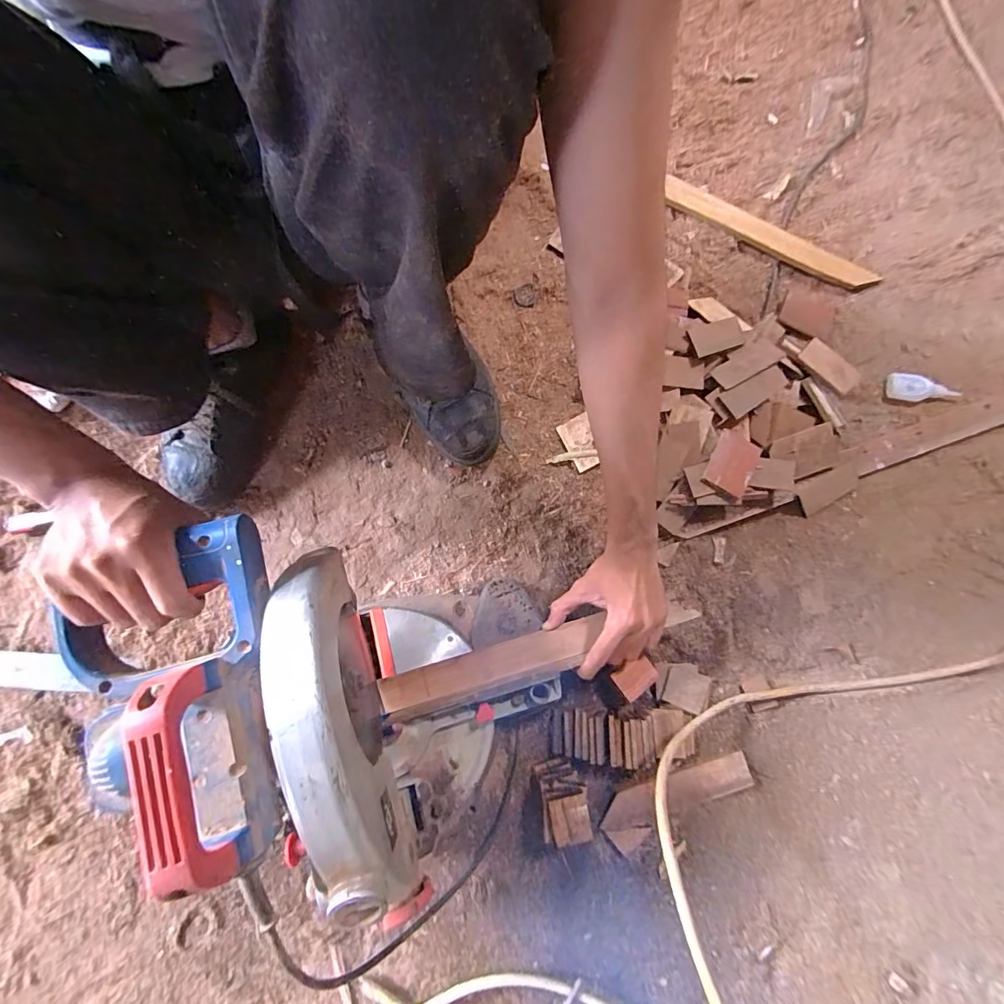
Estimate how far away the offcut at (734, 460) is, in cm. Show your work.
Opposite edges: (744, 432), (715, 491)
True span ≈ 7.8 cm
Span in the image = √((744 - 715)² + (491 - 432)²) = 66 px
Focal length ≈ 460 px
Distance from the camera = focal length · true span / span in the image = 460 · 7.8 / 66 = 54.4 cm
